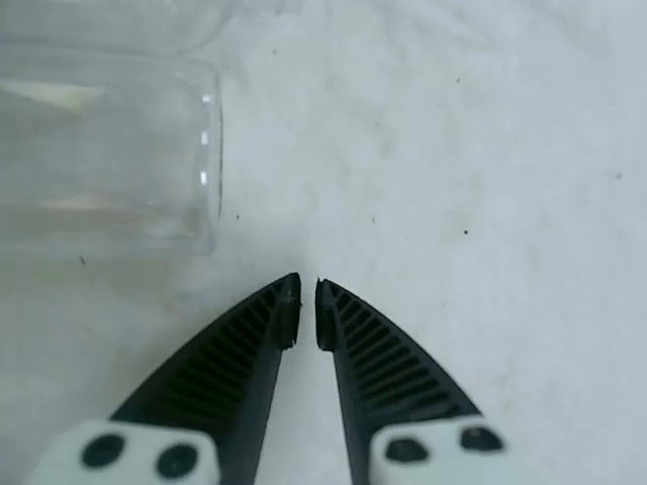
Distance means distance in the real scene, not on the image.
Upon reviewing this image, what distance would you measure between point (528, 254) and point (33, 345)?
14.5 cm

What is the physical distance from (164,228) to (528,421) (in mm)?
125

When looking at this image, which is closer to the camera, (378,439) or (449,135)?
(378,439)

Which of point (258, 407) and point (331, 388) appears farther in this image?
point (331, 388)

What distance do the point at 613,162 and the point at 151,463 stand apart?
15.1 cm

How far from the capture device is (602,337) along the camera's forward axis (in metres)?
0.148

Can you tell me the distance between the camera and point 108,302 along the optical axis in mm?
127

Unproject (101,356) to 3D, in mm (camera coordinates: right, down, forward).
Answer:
(-64, 31, 127)

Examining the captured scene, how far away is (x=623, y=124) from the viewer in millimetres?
146

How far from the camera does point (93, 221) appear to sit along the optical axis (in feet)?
0.406

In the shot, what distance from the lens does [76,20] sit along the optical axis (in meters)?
0.117

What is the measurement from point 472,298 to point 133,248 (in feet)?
0.330

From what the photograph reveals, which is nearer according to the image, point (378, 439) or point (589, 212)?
point (378, 439)

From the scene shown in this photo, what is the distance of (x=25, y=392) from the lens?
12.4 cm

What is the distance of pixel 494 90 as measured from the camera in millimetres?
137

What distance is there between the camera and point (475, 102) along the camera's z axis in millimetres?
136

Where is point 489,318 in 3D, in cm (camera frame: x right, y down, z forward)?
(4.8, 2.3, 14.1)

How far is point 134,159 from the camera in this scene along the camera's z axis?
12.1 cm

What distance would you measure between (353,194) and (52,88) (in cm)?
8.4

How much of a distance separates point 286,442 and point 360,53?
0.380 feet

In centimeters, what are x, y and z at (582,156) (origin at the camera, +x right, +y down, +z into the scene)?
(7.8, -2.7, 14.3)
